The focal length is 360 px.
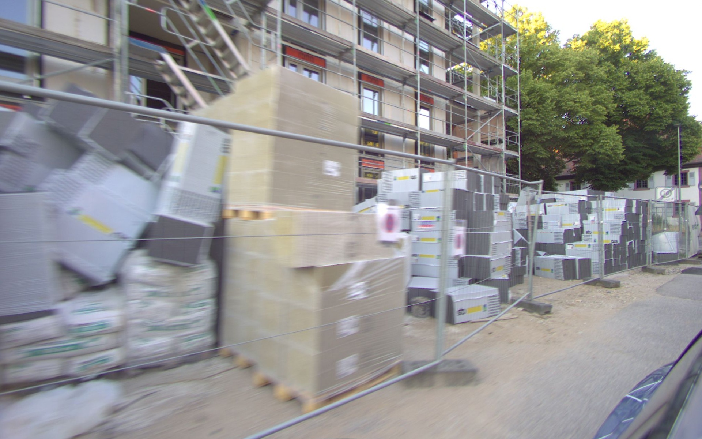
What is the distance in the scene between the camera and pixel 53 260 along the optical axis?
307 cm

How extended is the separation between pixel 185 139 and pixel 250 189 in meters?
0.84

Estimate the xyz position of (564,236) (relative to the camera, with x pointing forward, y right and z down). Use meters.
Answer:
(10.53, 6.34, 0.59)

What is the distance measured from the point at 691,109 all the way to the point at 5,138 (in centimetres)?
3880

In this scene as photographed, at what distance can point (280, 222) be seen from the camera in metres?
2.77

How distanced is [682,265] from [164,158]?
14.1 metres

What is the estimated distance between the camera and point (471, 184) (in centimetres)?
730

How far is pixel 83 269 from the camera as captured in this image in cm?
361

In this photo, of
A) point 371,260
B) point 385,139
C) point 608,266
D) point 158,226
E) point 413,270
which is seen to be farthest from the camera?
point 385,139

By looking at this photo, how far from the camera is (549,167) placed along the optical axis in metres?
41.0

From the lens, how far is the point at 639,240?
385 inches

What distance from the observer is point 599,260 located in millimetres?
9807

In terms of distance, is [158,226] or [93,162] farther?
[93,162]

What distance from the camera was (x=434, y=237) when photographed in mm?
6966

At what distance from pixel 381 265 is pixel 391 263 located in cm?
17

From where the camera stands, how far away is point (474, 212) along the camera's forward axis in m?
7.09

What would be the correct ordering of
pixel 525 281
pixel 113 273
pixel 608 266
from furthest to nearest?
pixel 608 266, pixel 525 281, pixel 113 273

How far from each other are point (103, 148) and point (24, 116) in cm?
78

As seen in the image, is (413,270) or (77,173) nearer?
(77,173)

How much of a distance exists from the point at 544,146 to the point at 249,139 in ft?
85.5

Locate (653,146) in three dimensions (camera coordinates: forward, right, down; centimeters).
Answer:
(3360, 2845, -616)

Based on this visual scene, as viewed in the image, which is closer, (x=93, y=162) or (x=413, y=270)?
(x=93, y=162)

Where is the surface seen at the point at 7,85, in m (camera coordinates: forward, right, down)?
(1.40, -1.30, -0.48)
